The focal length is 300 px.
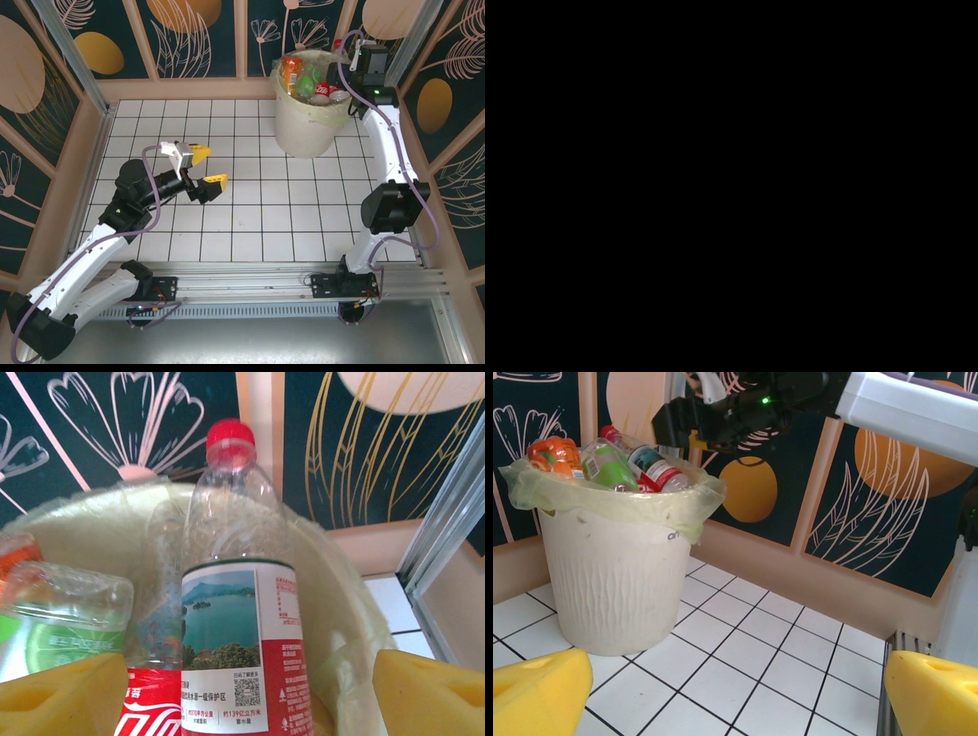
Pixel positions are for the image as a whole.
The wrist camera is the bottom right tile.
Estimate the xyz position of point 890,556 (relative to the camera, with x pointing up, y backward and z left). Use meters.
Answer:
(0.000, -0.699, -0.367)

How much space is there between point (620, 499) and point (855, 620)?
2.173 feet

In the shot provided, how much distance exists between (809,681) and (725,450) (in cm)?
43.0

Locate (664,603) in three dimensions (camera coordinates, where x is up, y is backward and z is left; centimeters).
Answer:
(-8.2, -51.1, 11.8)

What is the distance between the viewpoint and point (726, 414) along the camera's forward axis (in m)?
0.411

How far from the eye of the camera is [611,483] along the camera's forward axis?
417mm

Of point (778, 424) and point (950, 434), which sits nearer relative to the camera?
point (950, 434)

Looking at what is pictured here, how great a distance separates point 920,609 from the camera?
0.704 metres

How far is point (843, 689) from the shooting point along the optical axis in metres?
0.541

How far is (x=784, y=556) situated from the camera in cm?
82.2

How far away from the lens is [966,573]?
347 mm

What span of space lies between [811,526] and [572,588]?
556 mm

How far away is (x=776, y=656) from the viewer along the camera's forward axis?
0.587 metres

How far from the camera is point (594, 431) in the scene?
65.1 cm

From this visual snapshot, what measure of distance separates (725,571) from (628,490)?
1.518 ft

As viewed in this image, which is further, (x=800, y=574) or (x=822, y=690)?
(x=800, y=574)

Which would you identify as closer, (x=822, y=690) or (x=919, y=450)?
(x=822, y=690)
